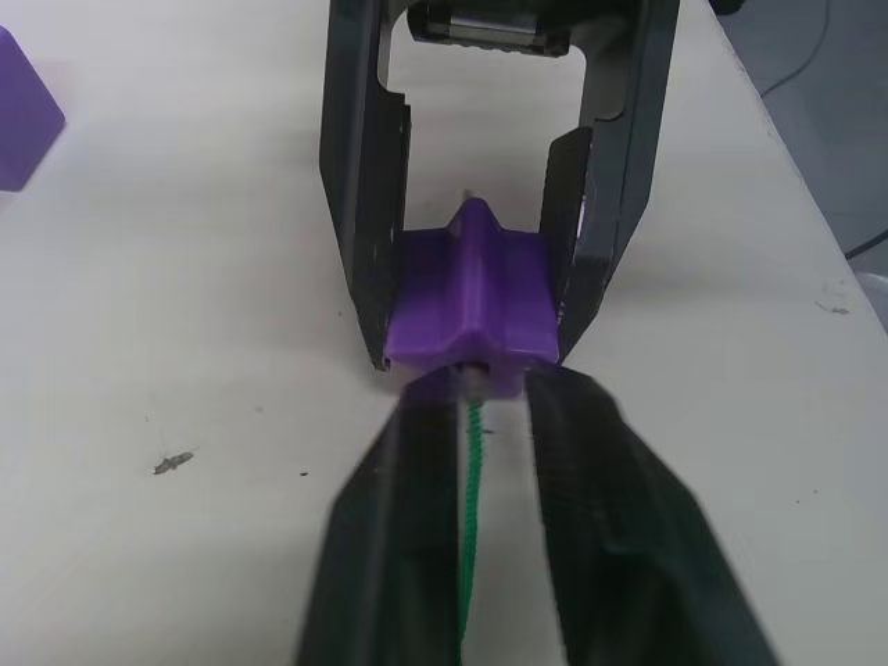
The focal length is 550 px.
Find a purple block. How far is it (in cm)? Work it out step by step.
Pixel: (473, 297)
Opposite edges: (400, 283), (552, 306)
Size in the image = √((552 − 400)² + (306 − 283)²) = 154 px
True size ≈ 2.9 cm
Distance from the camera = focal length × true size / size in the image = 550 × 2.9 / 154 = 10.4 cm
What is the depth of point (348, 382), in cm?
11.8
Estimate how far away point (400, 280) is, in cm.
10.6
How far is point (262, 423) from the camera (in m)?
0.112
